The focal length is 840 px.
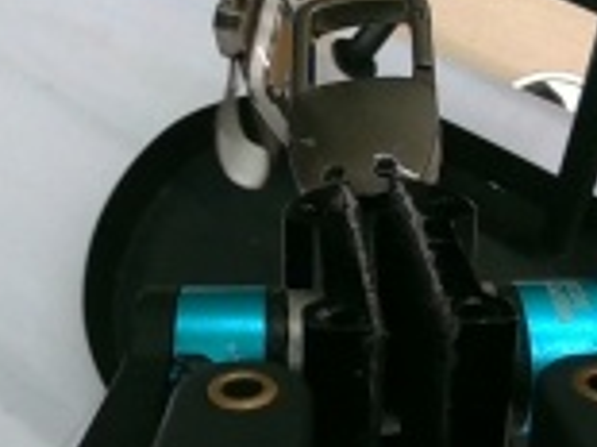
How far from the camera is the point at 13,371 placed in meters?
0.328

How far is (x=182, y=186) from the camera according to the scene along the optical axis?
346 mm

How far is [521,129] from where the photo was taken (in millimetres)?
339

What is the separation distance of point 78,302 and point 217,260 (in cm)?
5.9

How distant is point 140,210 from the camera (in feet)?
1.118

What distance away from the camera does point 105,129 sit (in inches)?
14.34

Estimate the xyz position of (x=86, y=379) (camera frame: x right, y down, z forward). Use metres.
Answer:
(-0.082, 0.060, 0.323)

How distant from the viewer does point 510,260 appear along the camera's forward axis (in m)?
0.313

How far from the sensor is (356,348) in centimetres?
8.2

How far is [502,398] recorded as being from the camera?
8.0 cm

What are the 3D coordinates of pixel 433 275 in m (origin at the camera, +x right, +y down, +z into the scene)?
(0.014, 0.005, 0.087)

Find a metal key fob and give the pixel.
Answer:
(363, 109)

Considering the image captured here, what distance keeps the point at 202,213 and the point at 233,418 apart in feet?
0.899

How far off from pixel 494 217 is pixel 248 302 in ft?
0.790

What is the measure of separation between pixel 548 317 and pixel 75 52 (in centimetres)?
33.7
